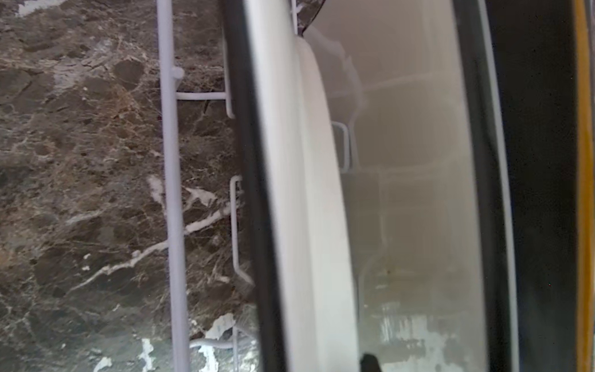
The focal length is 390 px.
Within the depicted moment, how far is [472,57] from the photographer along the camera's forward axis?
2.38 inches

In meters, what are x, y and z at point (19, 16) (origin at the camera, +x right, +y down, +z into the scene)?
(-0.147, -0.085, 0.211)

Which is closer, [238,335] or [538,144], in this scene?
[538,144]

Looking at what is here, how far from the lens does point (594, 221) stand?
0.099 metres

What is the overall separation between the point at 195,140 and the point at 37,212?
0.092m

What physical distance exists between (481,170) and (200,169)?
221 millimetres

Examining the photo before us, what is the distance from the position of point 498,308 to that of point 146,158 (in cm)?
22.5

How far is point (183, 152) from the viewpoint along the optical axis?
0.841ft

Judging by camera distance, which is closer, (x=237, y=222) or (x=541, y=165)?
(x=541, y=165)

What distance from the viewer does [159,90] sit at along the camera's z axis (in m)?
0.247

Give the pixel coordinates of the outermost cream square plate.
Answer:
[314,231]

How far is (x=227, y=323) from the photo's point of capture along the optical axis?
0.279 meters

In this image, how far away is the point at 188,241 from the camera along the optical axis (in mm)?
263

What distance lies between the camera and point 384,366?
0.096 m

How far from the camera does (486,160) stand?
2.44 inches

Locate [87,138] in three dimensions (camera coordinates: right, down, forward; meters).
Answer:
(-0.119, -0.026, 0.231)

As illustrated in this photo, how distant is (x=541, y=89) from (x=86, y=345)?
0.259m

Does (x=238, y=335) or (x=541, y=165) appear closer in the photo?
(x=541, y=165)
